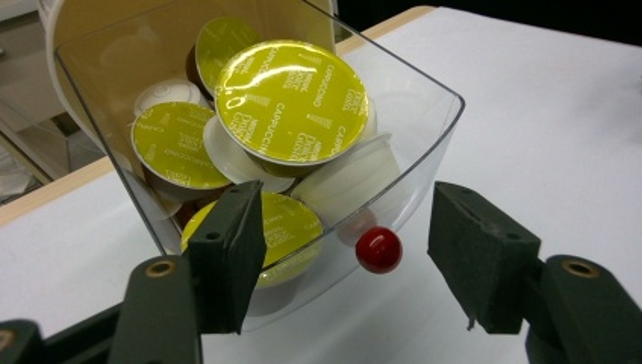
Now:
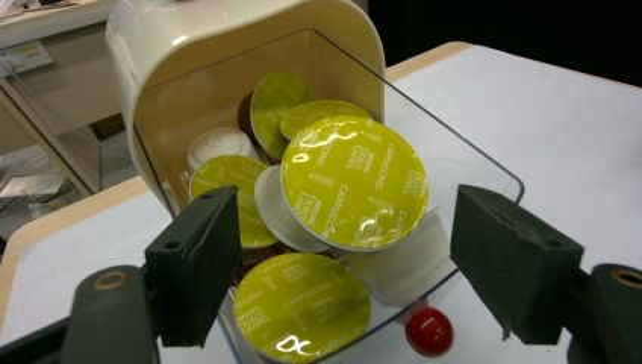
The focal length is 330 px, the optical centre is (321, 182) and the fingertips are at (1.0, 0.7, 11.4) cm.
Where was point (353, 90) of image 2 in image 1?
[305, 36]
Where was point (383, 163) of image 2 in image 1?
[322, 82]
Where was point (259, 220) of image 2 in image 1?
[209, 163]
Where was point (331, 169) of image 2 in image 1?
[267, 89]
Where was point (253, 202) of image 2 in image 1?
[202, 146]
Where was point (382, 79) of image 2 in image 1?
[329, 15]
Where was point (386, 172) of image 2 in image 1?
[325, 91]
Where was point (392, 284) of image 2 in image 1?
[341, 207]
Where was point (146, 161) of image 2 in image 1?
[84, 114]
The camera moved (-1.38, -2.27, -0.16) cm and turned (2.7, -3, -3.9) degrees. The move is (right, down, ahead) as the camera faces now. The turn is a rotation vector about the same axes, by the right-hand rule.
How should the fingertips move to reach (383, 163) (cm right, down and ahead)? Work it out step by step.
In image 1: (322, 82)
Lens distortion: small
Without the rotation = (322, 82) rotated by (-2.7, 3, 3.9) degrees = (345, 99)
Parallax in y = 99 − 163 = -64 px
Pixels from centre = 99 − 182 = -83 px
Depth = (focal length × move down − pixels from centre × move ahead) ÷ parallax = (330 × (-2.27) − (-83) × (-0.16)) ÷ (-64) = (-749.1 − 13.28) ÷ (-64) = -762.38 ÷ (-64) = 11.9 cm
Right of the camera = (x − centre x) × depth ÷ focal length = (383 − 321) × 11.9 ÷ 330 = 2.2 cm
Down from the camera = (y − centre y) × depth ÷ focal length = (163 − 182) × 11.9 ÷ 330 = -0.7 cm
Offset = (right, down, depth) − fingertips = (2.2, -0.7, 11.9) − (1.0, 0.7, 11.4) = (1.2, -1.4, 0.5) cm
Between the fingers? maybe
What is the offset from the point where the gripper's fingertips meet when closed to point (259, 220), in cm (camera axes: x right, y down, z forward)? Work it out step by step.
In image 1: (209, 163)
Lens distortion: small
Without the rotation = (209, 163) rotated by (-2.7, 3, 3.9) degrees = (229, 172)
Parallax in y = 172 − 220 = -48 px
Pixels from centre = 172 − 182 = -10 px
Depth = (focal length × move down − pixels from centre × move ahead) ÷ parallax = (330 × (-2.27) − (-10) × (-0.16)) ÷ (-48) = (-749.1 − 1.6) ÷ (-48) = -750.7 ÷ (-48) = 15.6 cm
Right of the camera = (x − centre x) × depth ÷ focal length = (259 − 321) × 15.6 ÷ 330 = -2.9 cm
Down from the camera = (y − centre y) × depth ÷ focal length = (220 − 182) × 15.6 ÷ 330 = 1.8 cm
Offset = (right, down, depth) − fingertips = (-2.9, 1.8, 15.6) − (1.0, 0.7, 11.4) = (-3.9, 1.1, 4.2) cm
Between the fingers? no
